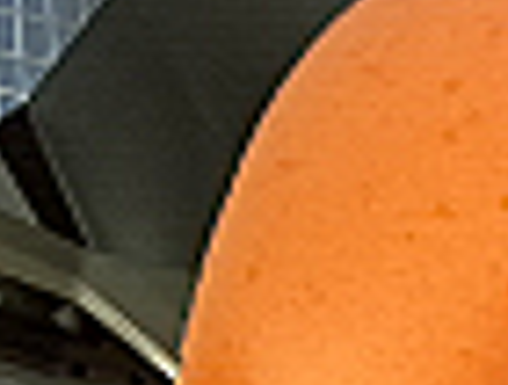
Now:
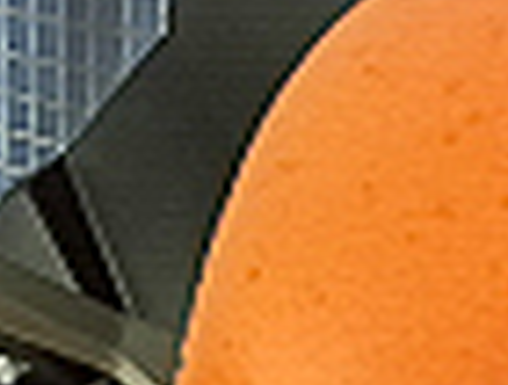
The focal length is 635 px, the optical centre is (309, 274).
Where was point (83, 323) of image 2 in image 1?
[48, 256]
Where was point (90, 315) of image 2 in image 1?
[55, 250]
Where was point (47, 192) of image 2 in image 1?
[9, 139]
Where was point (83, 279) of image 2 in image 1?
[45, 216]
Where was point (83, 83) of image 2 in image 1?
[41, 30]
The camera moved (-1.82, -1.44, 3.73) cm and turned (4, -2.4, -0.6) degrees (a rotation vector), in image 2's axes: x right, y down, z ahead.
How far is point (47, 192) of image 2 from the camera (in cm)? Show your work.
Same point in image 1: (9, 139)
Lens distortion: small
With the camera's turn undone = (9, 139) rotated by (-4, 2.4, 0.6) degrees = (46, 184)
Parallax in y = 184 − 192 = -8 px, too small to triangulate
Depth ≈ 53.5 cm
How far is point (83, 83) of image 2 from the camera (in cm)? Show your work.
Same point in image 1: (41, 30)
Lens distortion: small
With the camera's turn undone = (41, 30) rotated by (-4, 2.4, 0.6) degrees = (80, 81)
Parallax in x = 80 − 83 = -3 px, too small to triangulate
Depth ≈ 82.2 cm
